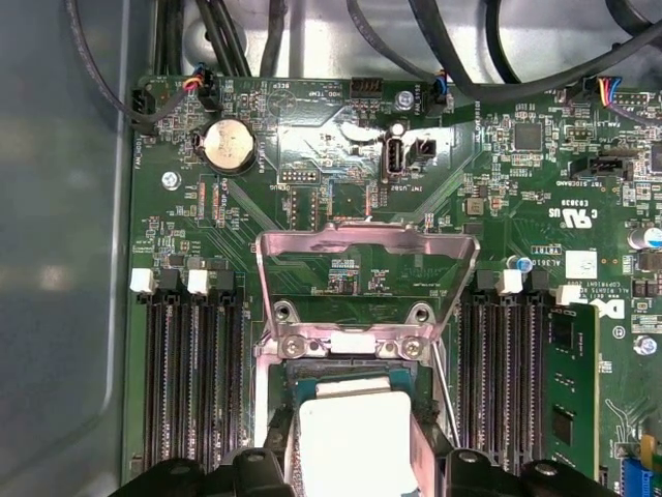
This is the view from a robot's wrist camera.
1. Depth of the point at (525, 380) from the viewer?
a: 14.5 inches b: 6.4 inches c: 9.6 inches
b: 6.4 inches
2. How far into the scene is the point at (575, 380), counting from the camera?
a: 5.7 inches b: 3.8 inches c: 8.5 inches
a: 5.7 inches
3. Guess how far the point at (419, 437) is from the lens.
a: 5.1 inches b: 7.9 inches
a: 5.1 inches
